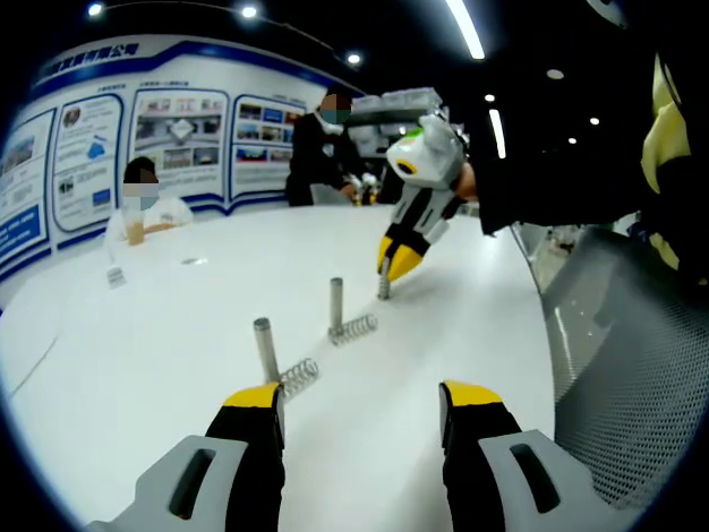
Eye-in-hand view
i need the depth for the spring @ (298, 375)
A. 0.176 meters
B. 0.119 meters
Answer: A. 0.176 meters
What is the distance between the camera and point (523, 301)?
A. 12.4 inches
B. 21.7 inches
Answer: A. 12.4 inches
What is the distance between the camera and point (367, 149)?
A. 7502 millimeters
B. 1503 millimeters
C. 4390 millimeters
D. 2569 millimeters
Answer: D. 2569 millimeters
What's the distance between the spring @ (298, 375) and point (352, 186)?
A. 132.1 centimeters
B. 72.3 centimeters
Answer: A. 132.1 centimeters
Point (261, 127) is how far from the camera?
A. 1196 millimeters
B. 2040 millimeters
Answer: B. 2040 millimeters
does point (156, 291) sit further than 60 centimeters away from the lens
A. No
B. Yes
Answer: A. No
